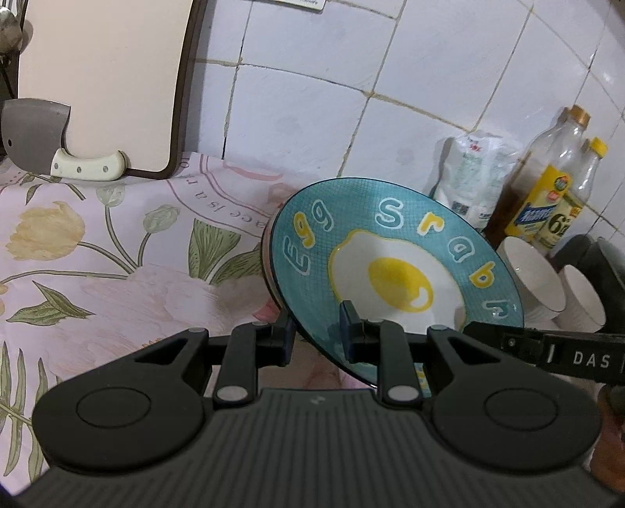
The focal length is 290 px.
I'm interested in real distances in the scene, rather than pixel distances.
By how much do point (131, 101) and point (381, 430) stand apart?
13.06 inches

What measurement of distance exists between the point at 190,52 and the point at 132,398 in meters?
0.292

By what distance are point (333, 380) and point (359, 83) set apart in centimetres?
29.4

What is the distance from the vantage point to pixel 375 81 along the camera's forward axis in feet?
0.945

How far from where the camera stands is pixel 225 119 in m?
0.315

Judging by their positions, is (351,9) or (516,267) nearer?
(351,9)

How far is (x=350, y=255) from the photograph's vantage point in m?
0.216

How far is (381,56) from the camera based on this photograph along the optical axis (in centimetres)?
26.7

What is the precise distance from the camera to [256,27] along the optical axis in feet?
0.788

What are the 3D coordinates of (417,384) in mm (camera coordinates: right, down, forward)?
(25, 35, 62)

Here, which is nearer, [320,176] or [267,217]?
[267,217]

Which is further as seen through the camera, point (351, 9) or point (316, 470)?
point (351, 9)

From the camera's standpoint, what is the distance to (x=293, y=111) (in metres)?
0.312

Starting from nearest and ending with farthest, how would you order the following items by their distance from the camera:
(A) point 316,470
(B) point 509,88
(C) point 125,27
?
1. (A) point 316,470
2. (C) point 125,27
3. (B) point 509,88

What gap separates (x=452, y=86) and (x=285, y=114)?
204mm

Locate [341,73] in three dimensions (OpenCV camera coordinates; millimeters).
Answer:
(29, -184, 282)

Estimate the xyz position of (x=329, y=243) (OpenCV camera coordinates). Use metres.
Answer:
(0.011, 0.001, 0.213)

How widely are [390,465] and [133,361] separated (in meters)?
0.072

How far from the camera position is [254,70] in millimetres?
276

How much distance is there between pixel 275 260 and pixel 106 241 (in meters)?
0.176

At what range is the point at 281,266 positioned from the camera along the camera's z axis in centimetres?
16.1

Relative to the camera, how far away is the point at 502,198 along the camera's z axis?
0.390 m

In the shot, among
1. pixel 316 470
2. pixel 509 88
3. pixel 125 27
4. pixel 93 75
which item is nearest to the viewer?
pixel 316 470
